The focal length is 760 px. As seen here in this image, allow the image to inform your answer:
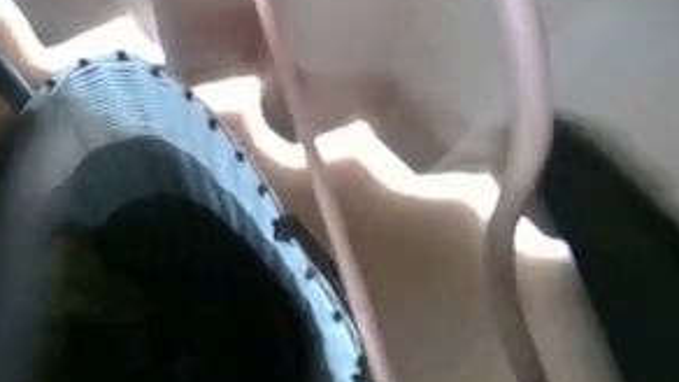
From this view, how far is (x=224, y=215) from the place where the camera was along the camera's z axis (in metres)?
0.83

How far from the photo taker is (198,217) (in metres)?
0.87

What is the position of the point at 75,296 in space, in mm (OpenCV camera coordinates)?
(-258, 104, 710)

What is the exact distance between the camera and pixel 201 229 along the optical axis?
87.3 cm

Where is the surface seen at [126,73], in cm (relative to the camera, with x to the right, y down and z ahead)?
(-18.5, -10.2, 63.1)

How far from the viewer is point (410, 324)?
104.3cm

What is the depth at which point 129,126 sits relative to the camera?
71.3 centimetres

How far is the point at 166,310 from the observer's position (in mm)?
868

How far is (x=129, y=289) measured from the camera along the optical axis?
87.3cm

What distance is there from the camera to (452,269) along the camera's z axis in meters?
1.06

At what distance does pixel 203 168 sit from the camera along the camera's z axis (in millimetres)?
737
